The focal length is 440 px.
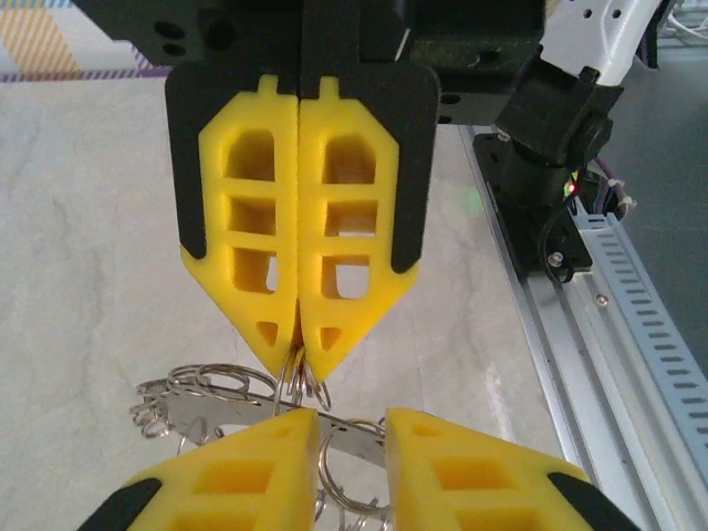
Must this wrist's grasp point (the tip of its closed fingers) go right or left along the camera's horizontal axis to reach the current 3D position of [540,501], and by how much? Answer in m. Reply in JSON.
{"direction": "right", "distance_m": 0.025}

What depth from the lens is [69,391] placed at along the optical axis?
33.9cm

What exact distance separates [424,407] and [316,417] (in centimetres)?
25.6

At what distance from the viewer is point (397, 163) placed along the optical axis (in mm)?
82

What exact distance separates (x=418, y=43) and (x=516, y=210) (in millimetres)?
361

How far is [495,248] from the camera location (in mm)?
418

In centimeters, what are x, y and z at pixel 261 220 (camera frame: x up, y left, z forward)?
(1.0, 1.9, 9.8)

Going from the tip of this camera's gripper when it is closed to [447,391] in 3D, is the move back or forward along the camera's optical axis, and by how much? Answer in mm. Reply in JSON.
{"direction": "forward", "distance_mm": 243}

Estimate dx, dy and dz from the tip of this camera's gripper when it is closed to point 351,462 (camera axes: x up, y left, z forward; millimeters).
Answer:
(-103, -2, 212)

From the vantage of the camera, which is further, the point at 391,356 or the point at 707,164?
the point at 707,164

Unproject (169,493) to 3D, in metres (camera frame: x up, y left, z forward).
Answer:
(-0.032, 0.025, 0.061)

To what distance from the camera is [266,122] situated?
0.082m

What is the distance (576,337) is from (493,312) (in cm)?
6.9

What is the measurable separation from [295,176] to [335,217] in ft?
0.042

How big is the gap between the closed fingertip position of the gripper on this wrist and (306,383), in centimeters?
1.8

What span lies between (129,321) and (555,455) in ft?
1.163

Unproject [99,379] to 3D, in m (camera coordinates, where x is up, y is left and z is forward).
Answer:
(-0.090, 0.199, 0.344)

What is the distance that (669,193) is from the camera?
1.491 ft

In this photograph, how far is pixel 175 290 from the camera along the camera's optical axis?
15.51 inches

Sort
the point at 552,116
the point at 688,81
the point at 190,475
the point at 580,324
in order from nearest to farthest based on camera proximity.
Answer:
the point at 190,475 < the point at 552,116 < the point at 580,324 < the point at 688,81

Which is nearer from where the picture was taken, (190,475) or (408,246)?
(190,475)

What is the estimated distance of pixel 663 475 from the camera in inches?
11.70

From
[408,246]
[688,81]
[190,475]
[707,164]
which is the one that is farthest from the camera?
[688,81]

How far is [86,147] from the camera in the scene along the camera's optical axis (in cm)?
51.8

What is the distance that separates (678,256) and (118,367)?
1.674ft

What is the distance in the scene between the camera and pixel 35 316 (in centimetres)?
37.9

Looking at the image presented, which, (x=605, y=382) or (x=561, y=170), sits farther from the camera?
(x=561, y=170)
